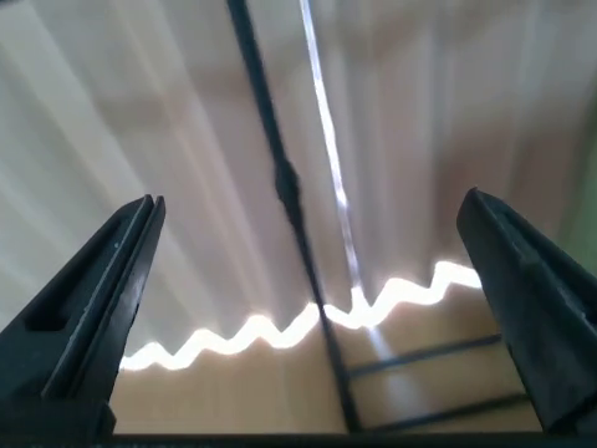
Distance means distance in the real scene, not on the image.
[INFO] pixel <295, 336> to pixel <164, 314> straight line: 375 millimetres.
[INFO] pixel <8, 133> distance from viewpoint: 618 millimetres.
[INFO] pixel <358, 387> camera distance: 1070 millimetres.
